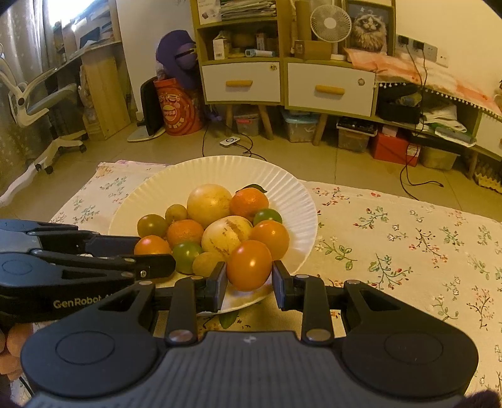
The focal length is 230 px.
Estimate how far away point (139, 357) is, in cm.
4.4
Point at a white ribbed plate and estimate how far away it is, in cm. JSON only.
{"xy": [171, 186], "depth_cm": 27.5}
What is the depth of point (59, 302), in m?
0.071
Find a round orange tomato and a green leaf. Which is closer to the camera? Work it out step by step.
Round orange tomato: at (250, 262), depth ≈ 13.1 cm
Green leaf: at (227, 319), depth ≈ 18.2 cm
Depths: 13.1 < 18.2
Answer: round orange tomato
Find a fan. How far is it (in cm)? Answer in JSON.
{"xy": [330, 21], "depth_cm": 68.8}
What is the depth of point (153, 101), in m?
1.123
